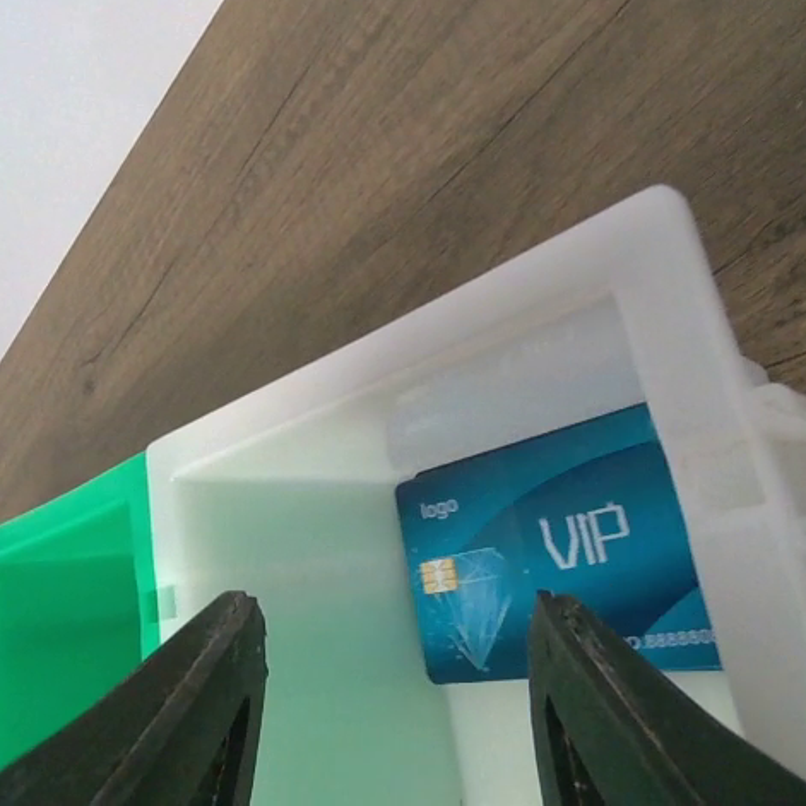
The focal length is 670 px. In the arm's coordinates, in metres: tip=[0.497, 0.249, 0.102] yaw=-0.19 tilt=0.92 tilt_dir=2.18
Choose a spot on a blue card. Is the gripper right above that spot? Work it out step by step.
Blue card: pixel (567, 510)
Spot straight below the gripper: (617, 590)
Gap right in the image ≈ -0.010 m
Gap up in the image ≈ 0.017 m
Image right, in the arm's axes = (cos(yaw), sin(yaw)) = (cos(-0.19), sin(-0.19)) = (0.982, -0.189)
Image up, in the arm's axes = (-sin(yaw), cos(yaw)) = (0.189, 0.982)
Move = gap right * image right + gap up * image up = -0.010 * (0.982, -0.189) + 0.017 * (0.189, 0.982) = (-0.007, 0.019) m
Goal = tip + move = (0.497, 0.249) + (-0.007, 0.019) = (0.490, 0.268) m
Length of the move = sqrt((-0.007)^2 + 0.019^2) = 0.02025 m
Lined up (within 0.02 m)? 0.02025 >= 0.02, so no
